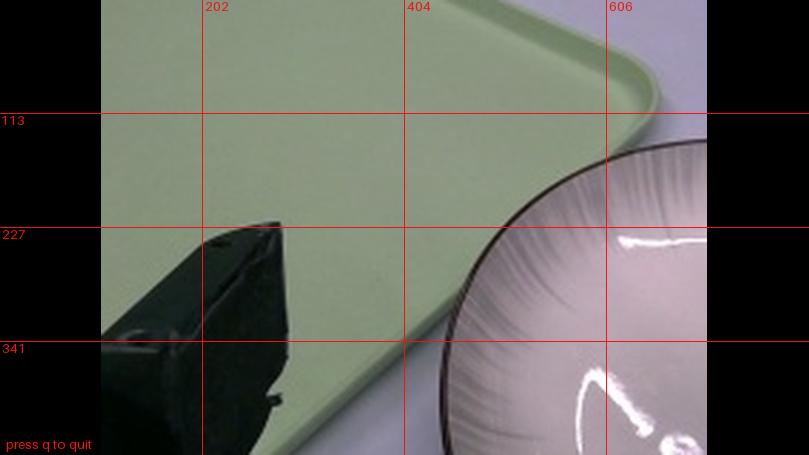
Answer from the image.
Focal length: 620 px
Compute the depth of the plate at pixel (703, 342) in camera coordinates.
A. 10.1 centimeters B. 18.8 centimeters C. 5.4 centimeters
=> B
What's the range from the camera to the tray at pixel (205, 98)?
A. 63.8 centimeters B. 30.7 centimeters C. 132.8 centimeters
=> B
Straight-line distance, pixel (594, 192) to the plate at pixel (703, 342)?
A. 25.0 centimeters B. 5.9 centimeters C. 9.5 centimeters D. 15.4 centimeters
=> B
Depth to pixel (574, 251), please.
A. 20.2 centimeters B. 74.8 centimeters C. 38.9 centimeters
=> A
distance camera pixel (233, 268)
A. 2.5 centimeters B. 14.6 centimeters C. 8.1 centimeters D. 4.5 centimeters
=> C
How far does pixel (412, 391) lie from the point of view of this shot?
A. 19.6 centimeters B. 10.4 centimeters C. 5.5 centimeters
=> A
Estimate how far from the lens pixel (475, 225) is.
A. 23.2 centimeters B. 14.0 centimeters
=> A
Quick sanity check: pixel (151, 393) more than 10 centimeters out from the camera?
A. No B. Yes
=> A
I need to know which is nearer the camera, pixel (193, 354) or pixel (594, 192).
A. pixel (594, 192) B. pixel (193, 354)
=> B
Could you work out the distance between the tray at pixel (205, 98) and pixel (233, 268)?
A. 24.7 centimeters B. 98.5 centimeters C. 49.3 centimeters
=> A
